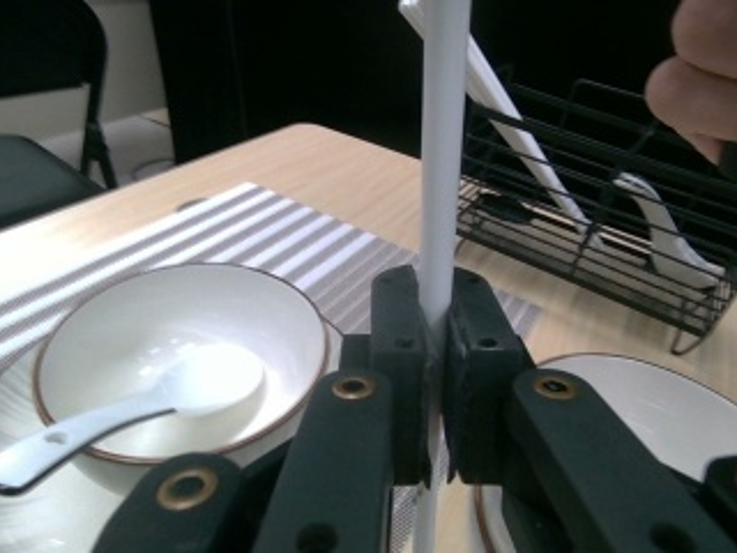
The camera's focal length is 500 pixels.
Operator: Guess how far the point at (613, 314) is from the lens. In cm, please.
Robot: Estimated at 38.7 cm.
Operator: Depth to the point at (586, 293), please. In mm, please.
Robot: Roughly 405 mm.
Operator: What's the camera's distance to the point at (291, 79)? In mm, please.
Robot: Roughly 1362 mm.
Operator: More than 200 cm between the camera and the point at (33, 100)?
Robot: No.
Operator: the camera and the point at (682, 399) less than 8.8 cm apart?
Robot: No.
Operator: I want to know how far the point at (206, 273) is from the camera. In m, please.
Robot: The camera is 0.256 m from the point at (206, 273).
